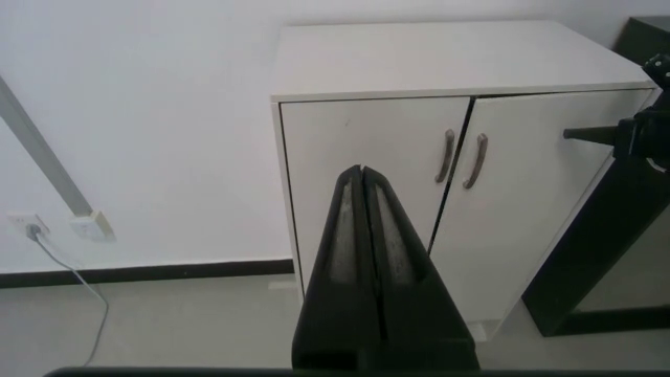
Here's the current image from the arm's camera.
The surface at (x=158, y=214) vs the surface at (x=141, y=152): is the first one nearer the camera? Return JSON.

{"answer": false}

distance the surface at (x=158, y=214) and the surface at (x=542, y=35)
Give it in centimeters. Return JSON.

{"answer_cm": 87.8}

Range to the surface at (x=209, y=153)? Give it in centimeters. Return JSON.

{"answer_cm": 74.3}

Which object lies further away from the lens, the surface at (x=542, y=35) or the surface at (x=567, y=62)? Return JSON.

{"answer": "surface at (x=542, y=35)"}

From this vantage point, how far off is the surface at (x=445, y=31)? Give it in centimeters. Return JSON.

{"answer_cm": 55.0}

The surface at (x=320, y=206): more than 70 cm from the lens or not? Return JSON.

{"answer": false}

